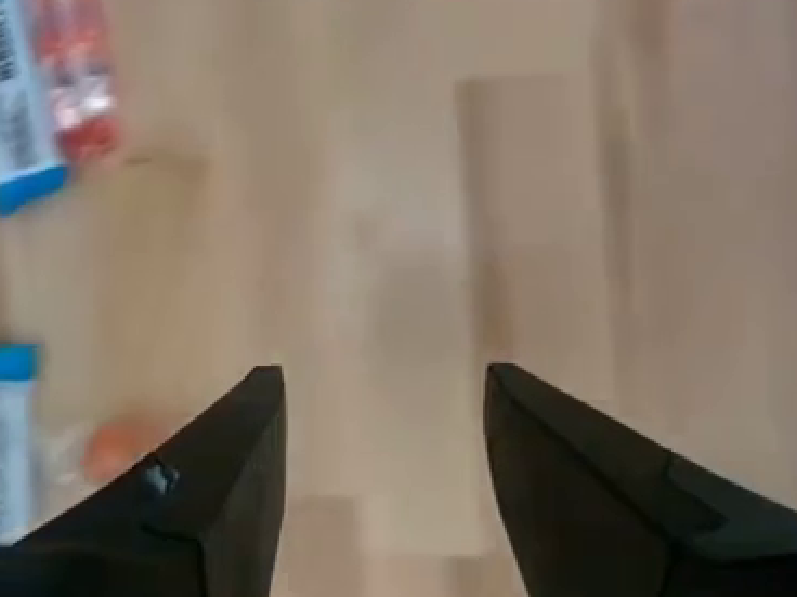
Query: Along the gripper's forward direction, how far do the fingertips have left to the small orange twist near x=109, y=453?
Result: About 12.7 centimeters.
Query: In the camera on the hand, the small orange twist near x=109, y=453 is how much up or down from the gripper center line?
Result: 9.6 centimeters down in the wrist view.
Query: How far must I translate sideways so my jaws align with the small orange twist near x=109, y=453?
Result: Probably 9.5 centimeters left.
